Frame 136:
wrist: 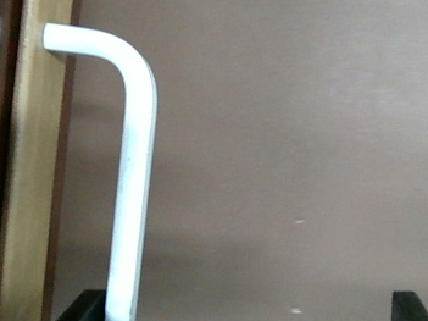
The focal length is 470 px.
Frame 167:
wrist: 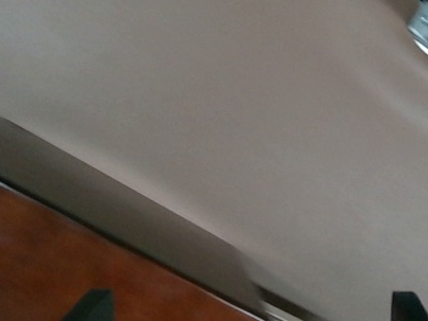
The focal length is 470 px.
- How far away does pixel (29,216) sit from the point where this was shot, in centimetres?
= 28.0
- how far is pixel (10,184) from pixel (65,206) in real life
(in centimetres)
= 3.2
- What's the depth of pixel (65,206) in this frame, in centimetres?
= 29.3
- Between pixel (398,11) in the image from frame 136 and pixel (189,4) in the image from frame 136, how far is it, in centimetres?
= 12.6
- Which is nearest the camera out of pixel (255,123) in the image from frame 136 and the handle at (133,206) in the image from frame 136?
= handle at (133,206) in the image from frame 136
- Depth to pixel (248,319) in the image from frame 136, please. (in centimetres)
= 29.3
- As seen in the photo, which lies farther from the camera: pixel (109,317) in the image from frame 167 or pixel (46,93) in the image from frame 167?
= pixel (46,93) in the image from frame 167
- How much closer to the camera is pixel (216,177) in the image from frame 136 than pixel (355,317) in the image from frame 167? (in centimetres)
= 23.4
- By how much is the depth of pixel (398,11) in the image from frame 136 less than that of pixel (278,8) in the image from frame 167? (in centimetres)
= 22.4
